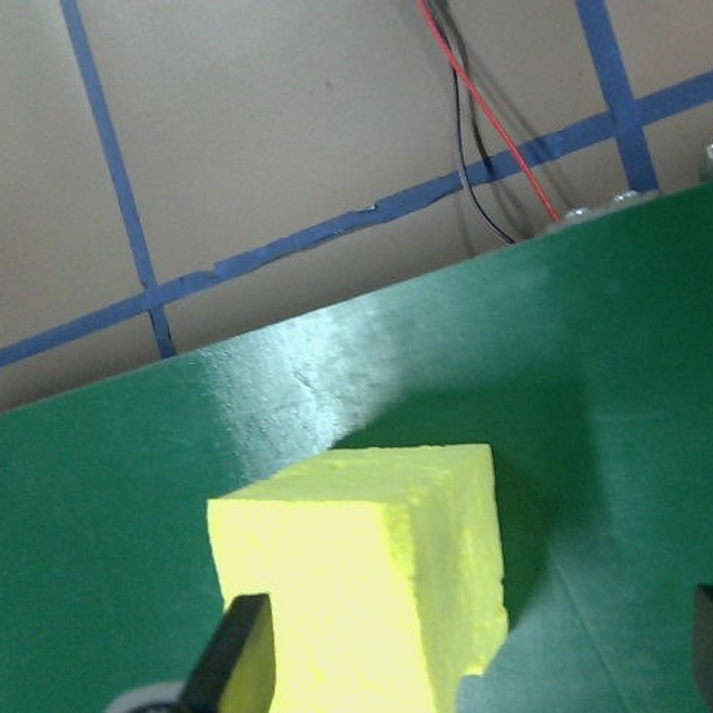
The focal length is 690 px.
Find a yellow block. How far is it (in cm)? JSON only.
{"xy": [372, 545], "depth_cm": 16.5}
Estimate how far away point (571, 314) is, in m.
0.20
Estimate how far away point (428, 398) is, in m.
0.22
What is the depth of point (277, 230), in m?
0.31
